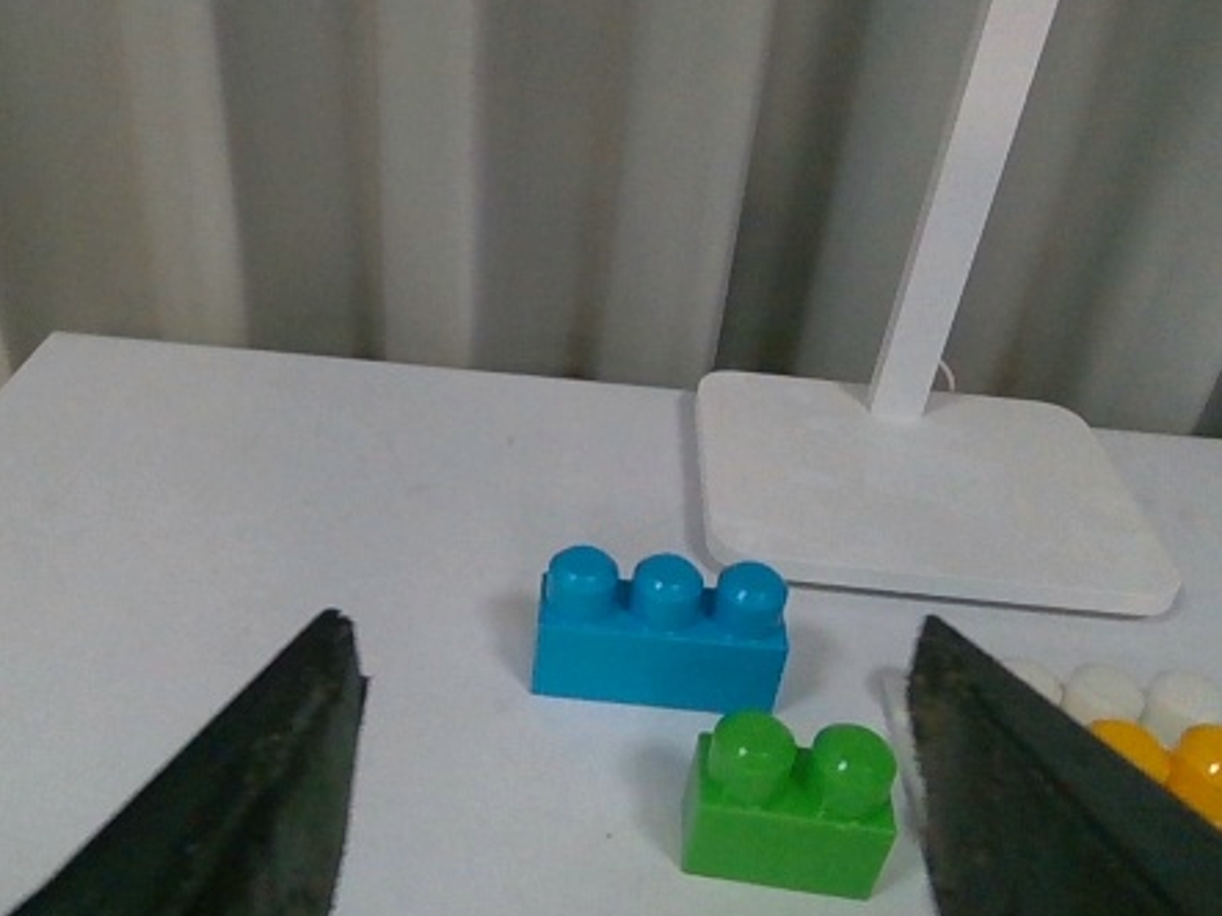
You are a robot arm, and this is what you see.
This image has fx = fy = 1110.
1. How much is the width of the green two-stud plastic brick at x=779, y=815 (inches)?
I'd estimate 2.6 in.
